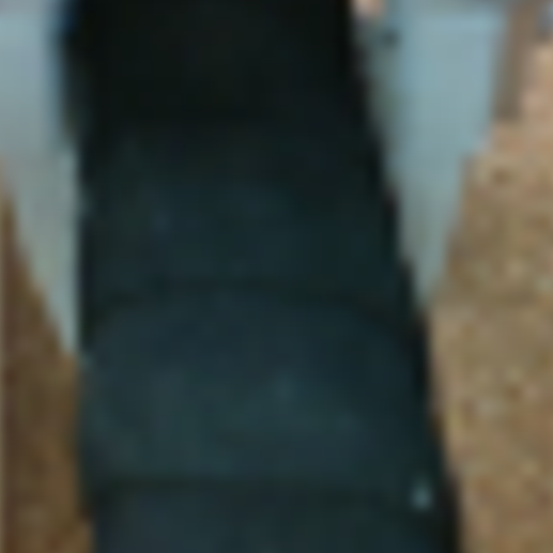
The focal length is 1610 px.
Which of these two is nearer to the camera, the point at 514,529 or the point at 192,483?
the point at 192,483

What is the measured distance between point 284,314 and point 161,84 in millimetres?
26

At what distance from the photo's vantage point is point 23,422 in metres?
0.316

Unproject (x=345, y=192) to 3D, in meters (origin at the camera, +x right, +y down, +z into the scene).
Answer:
(0.005, -0.007, 0.126)

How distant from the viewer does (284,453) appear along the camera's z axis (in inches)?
4.33

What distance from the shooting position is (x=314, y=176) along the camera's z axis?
0.126m

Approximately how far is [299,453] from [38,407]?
21.4cm

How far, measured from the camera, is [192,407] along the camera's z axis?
11.3 centimetres

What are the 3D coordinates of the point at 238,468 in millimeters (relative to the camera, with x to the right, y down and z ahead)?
(-3, 13, 110)

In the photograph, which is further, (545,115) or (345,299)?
(545,115)

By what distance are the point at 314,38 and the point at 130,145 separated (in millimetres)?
19

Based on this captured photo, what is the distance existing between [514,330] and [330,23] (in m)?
0.176

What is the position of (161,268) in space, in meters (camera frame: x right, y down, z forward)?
(-0.009, -0.001, 0.121)

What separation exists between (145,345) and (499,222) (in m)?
0.214

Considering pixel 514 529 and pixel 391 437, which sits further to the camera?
pixel 514 529

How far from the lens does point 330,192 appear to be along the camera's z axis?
12.5 centimetres

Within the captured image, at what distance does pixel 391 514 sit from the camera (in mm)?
108

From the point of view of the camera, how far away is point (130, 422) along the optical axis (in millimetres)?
114

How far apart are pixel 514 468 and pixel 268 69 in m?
0.172

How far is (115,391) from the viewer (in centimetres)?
11.6

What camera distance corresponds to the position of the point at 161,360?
0.116m
